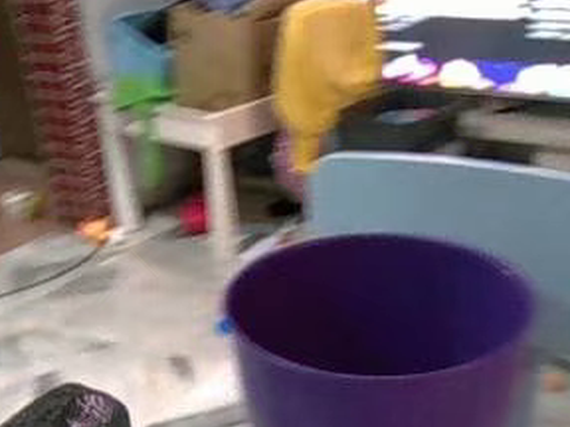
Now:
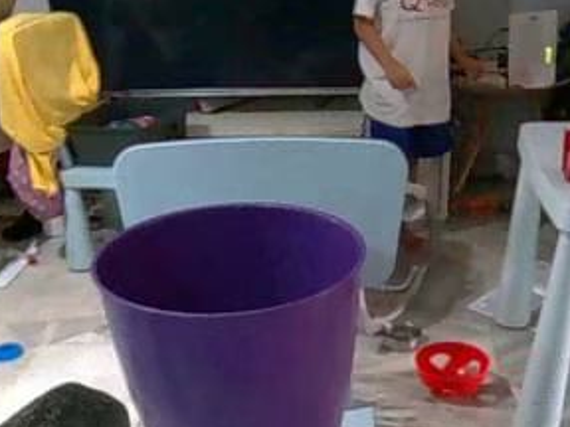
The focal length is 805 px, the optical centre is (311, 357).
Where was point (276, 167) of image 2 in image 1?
[479, 197]
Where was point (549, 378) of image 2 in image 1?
out of view
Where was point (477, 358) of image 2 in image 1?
out of view
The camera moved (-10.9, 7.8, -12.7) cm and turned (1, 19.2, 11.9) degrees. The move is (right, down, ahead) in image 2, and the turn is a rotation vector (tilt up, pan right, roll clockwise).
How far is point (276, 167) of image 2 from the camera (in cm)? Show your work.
Match in image 1: (479, 197)
Lens distortion: small
Corrected for the turn = (479, 197) rotated by (-1, -19.2, -11.9) degrees = (173, 210)
Parallax in x = 173 - 276 = -103 px
Pixels from centre = 173 - 311 = -138 px
Depth = (focal length × move right - pixels from centre × move ahead) / parallax = (805 × (-10.9) - (-138) × (-12.7)) / (-103) = (-8774.5 - 1752.6) / (-103) = -10527.1 / (-103) = 102.2 cm
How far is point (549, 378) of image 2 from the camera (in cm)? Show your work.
Match in image 1: out of view, so can't triangulate
Estimated depth ≈ 145.1 cm
